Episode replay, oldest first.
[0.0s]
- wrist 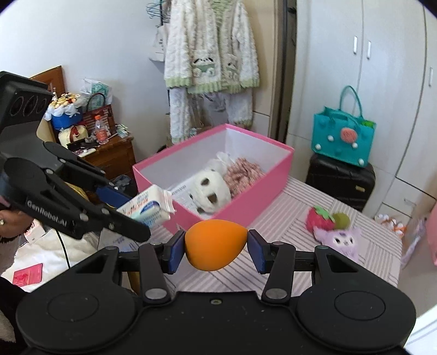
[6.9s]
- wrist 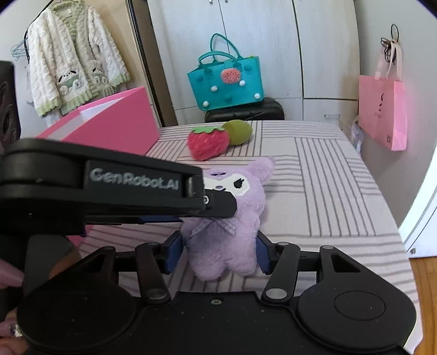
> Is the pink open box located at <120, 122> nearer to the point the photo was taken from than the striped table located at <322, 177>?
Nope
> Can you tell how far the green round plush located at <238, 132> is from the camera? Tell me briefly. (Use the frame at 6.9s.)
About 291 mm.
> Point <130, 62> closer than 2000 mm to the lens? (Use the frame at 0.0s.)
Yep
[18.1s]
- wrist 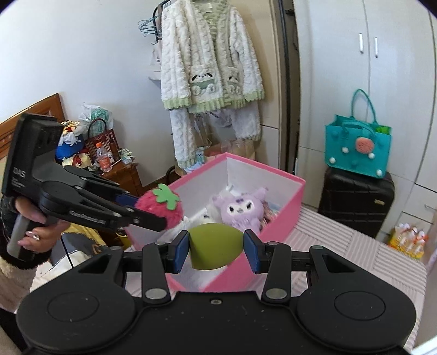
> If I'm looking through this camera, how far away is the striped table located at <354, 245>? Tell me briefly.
About 338 mm from the camera.
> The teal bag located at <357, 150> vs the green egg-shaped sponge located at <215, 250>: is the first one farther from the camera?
Yep
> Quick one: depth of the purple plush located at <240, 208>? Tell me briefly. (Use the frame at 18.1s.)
Approximately 355 mm.
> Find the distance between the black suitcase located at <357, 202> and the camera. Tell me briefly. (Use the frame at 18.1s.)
732 mm from the camera.
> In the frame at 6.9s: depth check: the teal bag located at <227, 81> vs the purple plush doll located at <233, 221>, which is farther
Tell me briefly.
The teal bag, by depth.
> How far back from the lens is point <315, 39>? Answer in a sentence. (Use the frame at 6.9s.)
It's about 695 mm away.
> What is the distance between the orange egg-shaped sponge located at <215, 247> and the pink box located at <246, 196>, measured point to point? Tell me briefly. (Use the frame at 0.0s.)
Roughly 205 mm in a straight line.
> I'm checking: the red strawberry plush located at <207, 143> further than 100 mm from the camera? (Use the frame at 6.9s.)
Yep
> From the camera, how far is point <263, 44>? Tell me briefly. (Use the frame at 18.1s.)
Somewhere near 929 mm.
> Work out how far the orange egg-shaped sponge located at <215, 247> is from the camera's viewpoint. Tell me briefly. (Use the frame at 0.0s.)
Approximately 129 mm.
